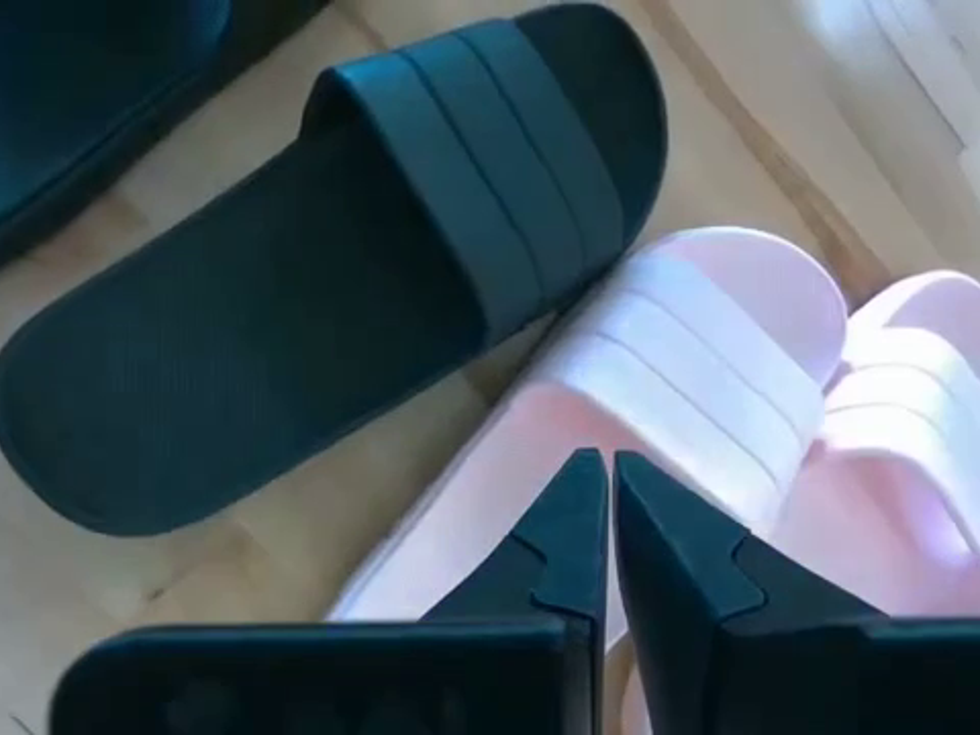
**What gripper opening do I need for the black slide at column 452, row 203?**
7.9 centimeters

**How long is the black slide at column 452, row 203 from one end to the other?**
23.2 centimeters

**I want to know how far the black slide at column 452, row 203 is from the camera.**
19.3 centimeters

